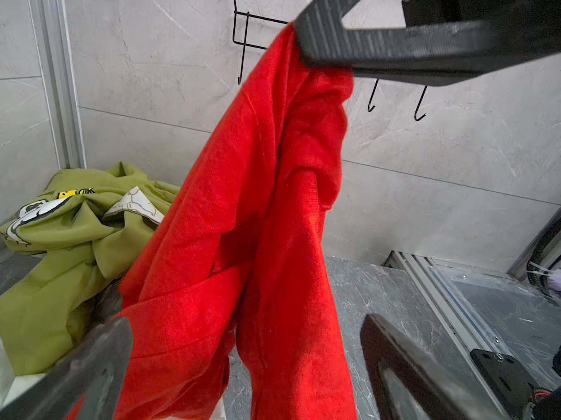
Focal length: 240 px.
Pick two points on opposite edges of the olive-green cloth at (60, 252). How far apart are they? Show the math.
Physical span ~ 29.4 cm
Edge pixels: (2, 339), (122, 162)
Span in pixels = sqrt((122 - 2)**2 + (339 - 162)**2) = 214 px
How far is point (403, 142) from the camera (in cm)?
46.0
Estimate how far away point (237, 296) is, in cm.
13.1
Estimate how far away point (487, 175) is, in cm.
47.3
